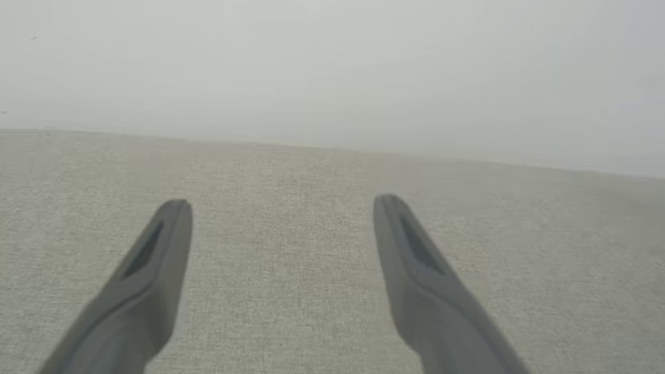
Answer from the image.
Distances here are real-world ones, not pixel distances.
Question: Distance of the point at <179, 35> relative to the point at <524, 33>?
Answer: 0.460m

Question: How much distance lies between the point at <545, 313> and the point at <577, 177>, point to point?
Answer: 0.249m

Question: If I'm looking through this camera, how far away is the point at <577, 177>?
Answer: 0.505m

Question: Give me the depth of the point at <545, 313>.
Answer: 0.310m

